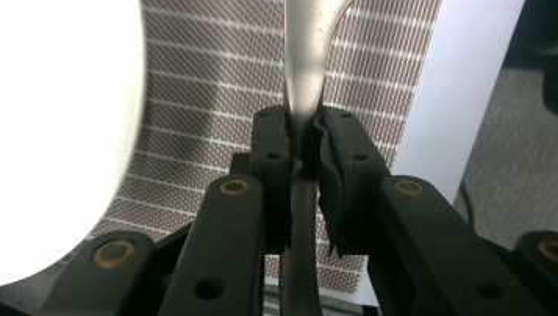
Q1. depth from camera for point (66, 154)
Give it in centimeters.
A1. 14.7 cm

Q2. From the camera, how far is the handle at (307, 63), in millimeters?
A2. 102 mm

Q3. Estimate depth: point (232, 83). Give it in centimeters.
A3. 14.9 cm

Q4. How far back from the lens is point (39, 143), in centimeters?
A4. 15.2 cm

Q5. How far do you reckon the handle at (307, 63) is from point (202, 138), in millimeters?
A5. 74 mm

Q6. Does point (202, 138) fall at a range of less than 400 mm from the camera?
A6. Yes

